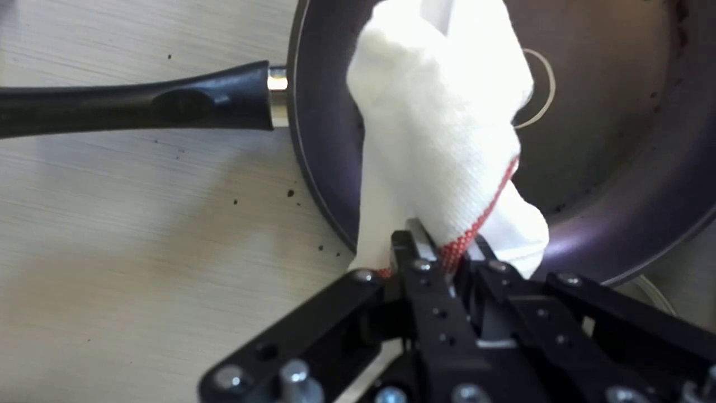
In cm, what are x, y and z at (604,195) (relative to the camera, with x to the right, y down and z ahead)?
(18.8, -0.6, 31.5)

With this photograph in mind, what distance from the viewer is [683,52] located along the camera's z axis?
280 mm

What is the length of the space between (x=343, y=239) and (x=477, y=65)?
16.3 centimetres

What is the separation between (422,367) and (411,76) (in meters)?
0.095

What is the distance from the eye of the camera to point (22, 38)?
0.930ft

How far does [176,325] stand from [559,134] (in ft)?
1.184

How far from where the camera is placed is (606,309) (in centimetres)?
10.9

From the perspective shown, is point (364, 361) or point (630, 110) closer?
point (364, 361)

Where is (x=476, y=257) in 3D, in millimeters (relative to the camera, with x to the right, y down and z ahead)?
(40, 19, 140)

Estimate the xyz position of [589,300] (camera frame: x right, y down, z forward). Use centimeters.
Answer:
(6.3, 2.7, 11.3)

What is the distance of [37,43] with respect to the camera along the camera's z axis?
28.5 centimetres

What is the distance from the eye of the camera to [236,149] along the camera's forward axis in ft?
1.029

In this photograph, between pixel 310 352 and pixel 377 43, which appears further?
pixel 377 43

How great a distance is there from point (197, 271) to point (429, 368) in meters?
0.314

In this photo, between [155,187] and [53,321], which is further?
[53,321]

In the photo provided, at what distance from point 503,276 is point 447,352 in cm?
5.0

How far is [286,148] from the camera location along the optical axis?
31.4 centimetres

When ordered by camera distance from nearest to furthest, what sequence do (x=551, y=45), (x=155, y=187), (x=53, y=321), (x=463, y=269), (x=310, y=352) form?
(x=310, y=352) → (x=463, y=269) → (x=551, y=45) → (x=155, y=187) → (x=53, y=321)

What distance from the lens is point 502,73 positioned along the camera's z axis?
0.482 feet

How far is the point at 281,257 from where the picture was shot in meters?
0.349

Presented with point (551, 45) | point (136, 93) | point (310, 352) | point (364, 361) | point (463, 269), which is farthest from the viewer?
point (551, 45)

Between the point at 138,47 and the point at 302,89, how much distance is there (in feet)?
0.417

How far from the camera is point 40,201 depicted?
0.327 meters
